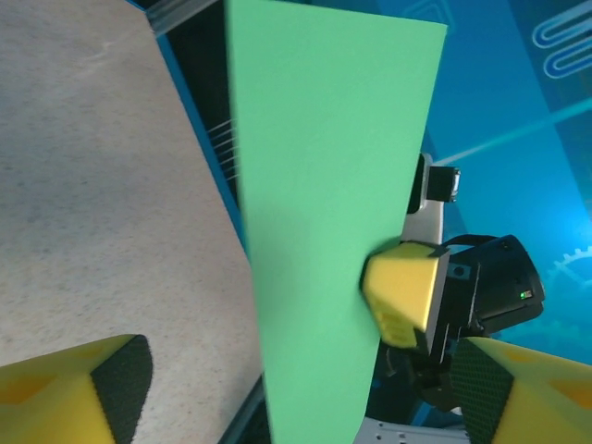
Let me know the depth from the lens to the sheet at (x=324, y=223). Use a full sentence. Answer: The estimated depth of the sheet at (x=324, y=223) from the camera is 123 mm.
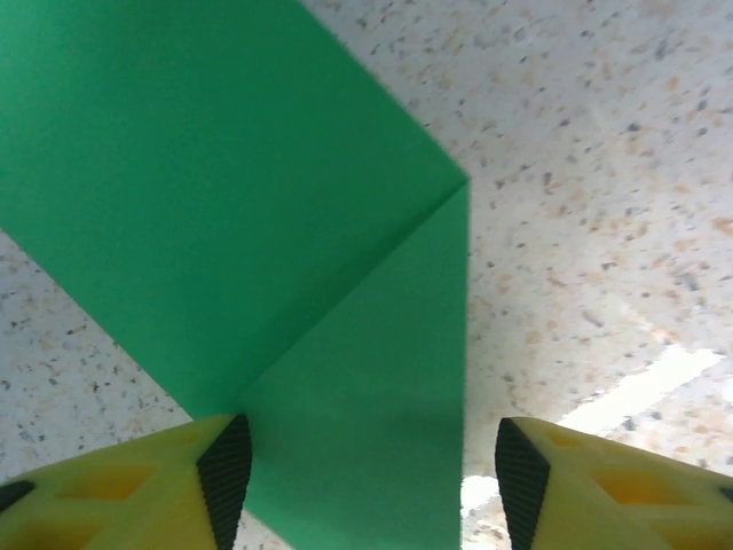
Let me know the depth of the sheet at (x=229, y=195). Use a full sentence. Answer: The estimated depth of the sheet at (x=229, y=195) from the camera is 123 mm.
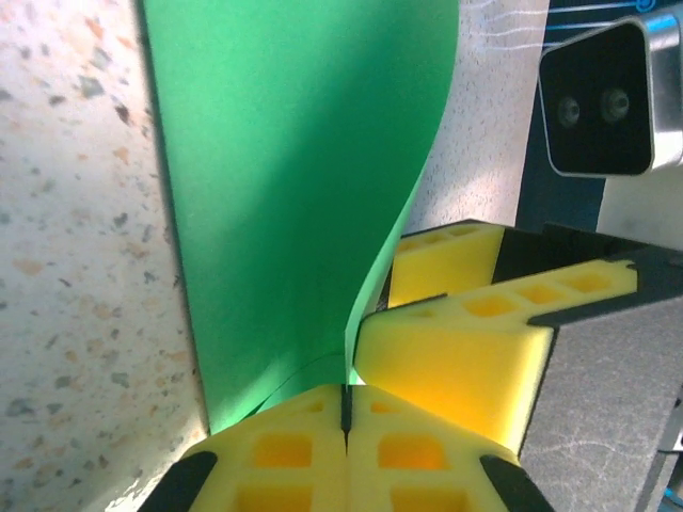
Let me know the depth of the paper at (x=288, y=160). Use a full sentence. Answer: The estimated depth of the paper at (x=288, y=160) from the camera is 91 mm.
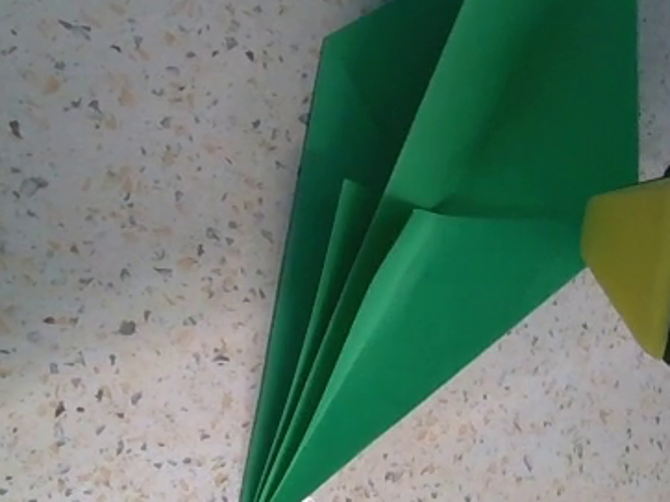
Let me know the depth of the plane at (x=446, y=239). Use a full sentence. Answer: The estimated depth of the plane at (x=446, y=239) from the camera is 196 mm.
